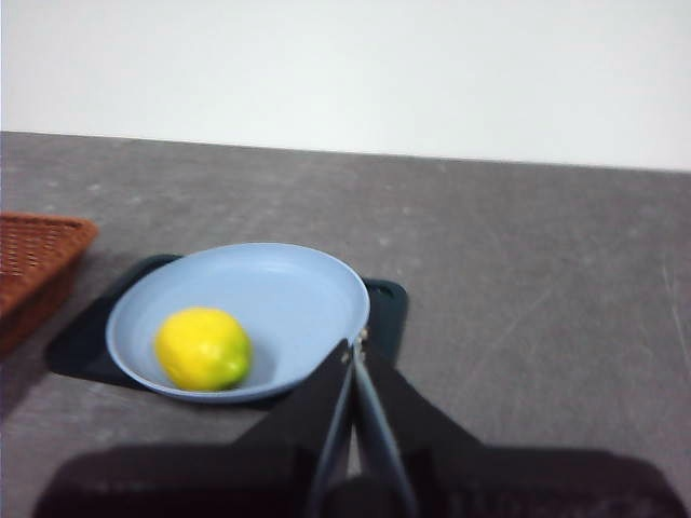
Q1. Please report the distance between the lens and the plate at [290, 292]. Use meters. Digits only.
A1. 0.430

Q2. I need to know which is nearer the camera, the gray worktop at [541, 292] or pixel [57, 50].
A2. gray worktop at [541, 292]

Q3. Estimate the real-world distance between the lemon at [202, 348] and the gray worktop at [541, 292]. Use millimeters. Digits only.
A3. 302

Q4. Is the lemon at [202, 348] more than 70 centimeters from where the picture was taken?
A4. No.

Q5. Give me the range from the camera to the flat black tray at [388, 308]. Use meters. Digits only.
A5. 0.423

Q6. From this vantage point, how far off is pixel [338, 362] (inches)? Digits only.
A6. 4.4

